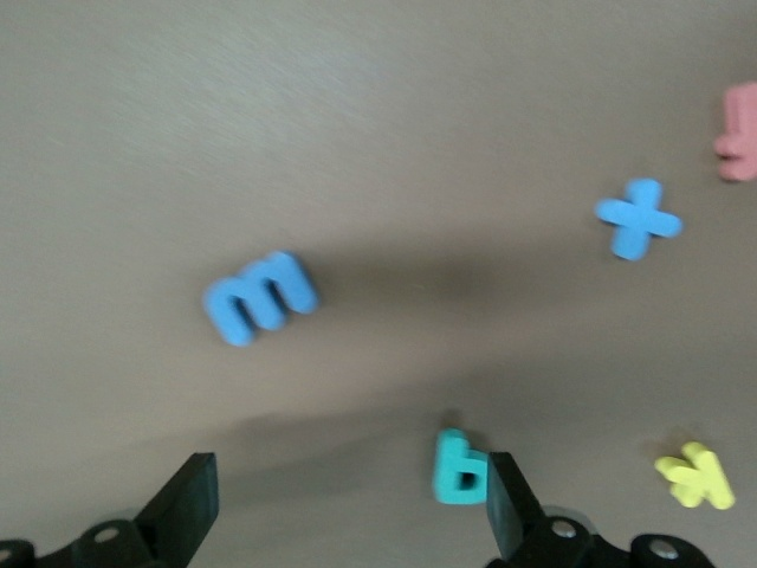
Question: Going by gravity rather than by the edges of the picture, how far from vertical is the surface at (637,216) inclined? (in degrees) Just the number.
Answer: 88

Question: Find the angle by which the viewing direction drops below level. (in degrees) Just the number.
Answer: 78

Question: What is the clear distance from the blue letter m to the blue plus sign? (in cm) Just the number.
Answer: 10.9

